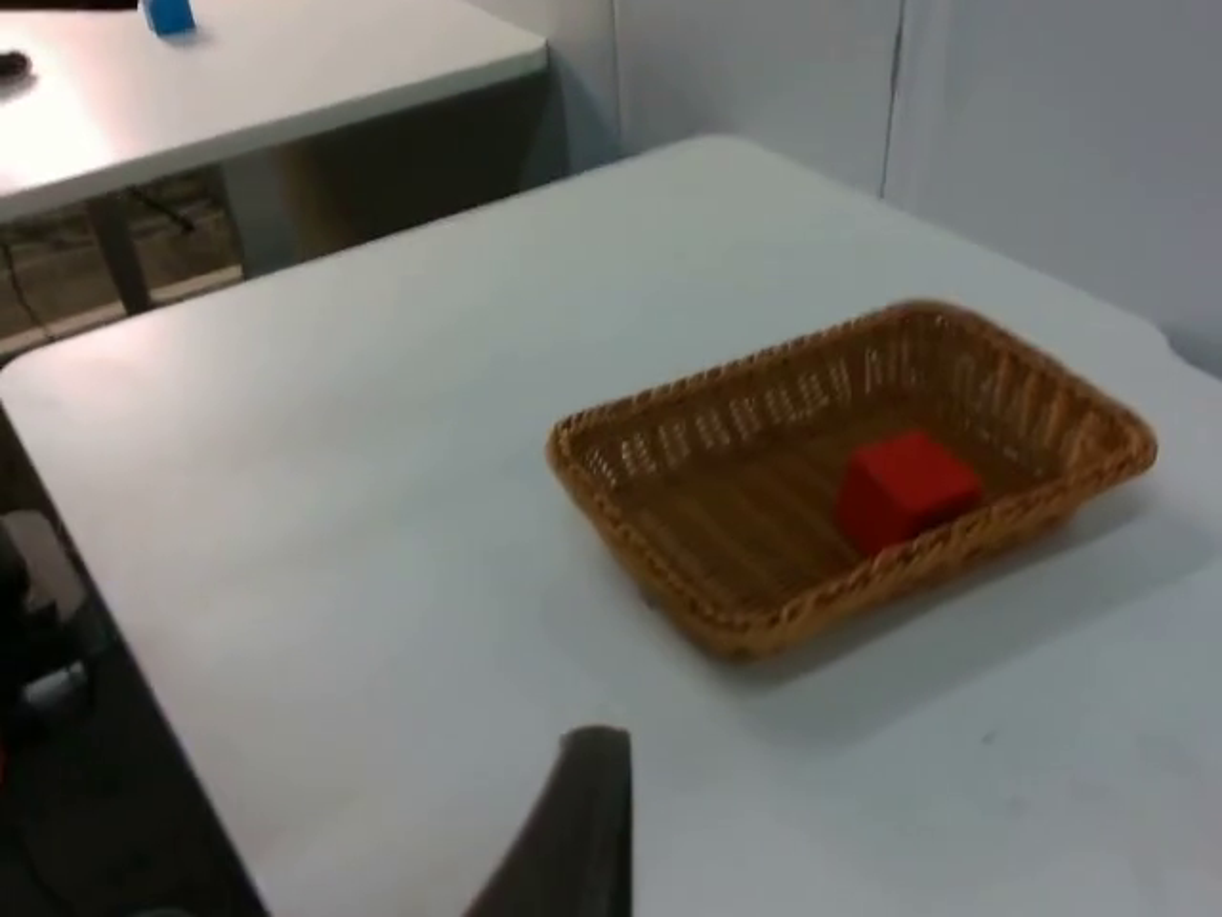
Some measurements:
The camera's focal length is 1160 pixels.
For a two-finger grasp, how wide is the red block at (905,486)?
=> I'd estimate 7.0 centimeters.
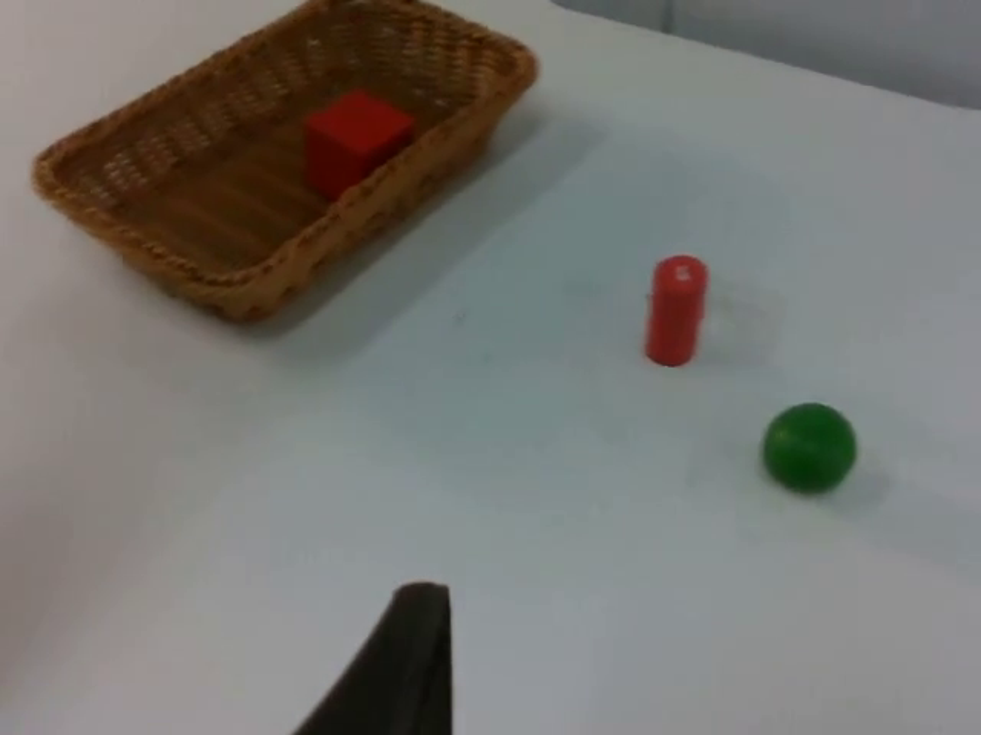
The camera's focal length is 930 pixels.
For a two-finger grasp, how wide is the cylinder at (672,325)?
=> I'd estimate 2.7 centimeters.
